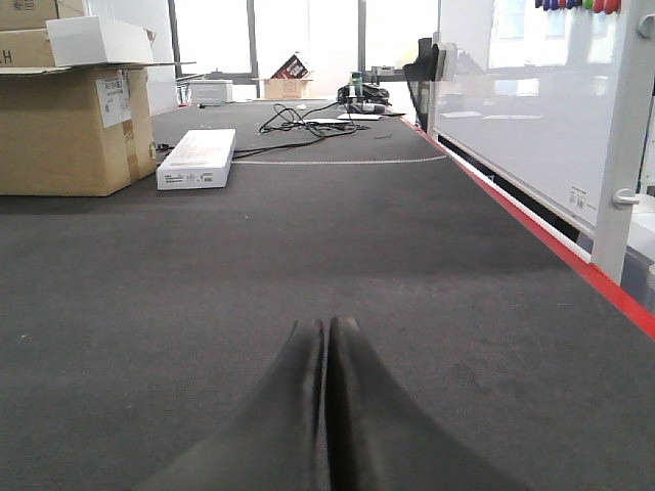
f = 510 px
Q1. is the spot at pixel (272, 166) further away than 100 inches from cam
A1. no

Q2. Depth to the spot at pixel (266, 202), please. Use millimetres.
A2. 975 millimetres

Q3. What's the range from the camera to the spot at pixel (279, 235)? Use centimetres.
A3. 78.2 centimetres

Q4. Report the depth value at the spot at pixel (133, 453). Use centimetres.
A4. 35.3 centimetres

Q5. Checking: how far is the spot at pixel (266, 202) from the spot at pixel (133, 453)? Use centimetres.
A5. 65.6 centimetres

